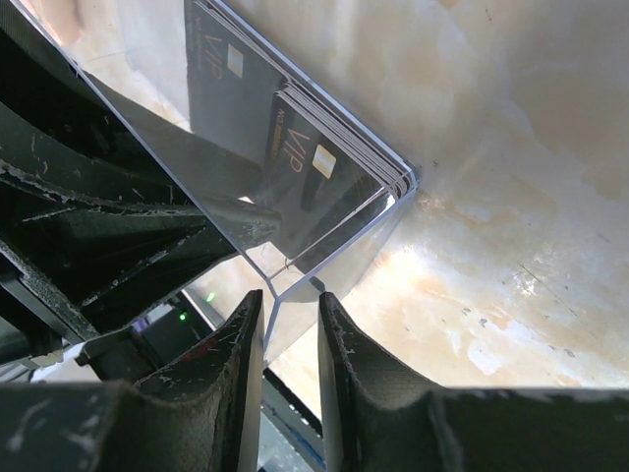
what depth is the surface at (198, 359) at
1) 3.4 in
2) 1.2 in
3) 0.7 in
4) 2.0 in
1) 3.4 in
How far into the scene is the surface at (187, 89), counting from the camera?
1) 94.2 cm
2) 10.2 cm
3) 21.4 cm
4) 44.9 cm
3) 21.4 cm
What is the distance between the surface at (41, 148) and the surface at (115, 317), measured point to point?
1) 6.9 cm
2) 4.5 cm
1) 6.9 cm
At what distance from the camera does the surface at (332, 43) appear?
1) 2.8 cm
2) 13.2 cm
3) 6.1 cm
2) 13.2 cm
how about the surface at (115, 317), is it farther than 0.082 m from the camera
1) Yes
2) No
1) Yes
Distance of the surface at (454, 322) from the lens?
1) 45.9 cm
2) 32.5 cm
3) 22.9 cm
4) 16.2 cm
4) 16.2 cm
